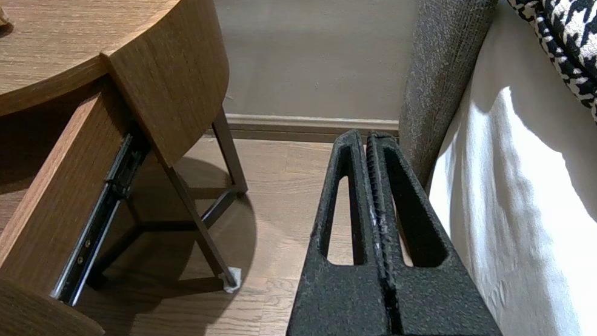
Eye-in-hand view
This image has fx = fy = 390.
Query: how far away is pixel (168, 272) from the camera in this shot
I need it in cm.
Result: 84.0 cm.
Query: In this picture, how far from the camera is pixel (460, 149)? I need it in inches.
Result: 14.6 in.
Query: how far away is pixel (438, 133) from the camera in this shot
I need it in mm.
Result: 417 mm.
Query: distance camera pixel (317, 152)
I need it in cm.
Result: 102.2 cm.
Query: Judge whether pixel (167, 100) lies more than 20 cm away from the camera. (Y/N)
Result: Y.
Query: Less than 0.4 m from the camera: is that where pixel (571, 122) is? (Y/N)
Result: Y.
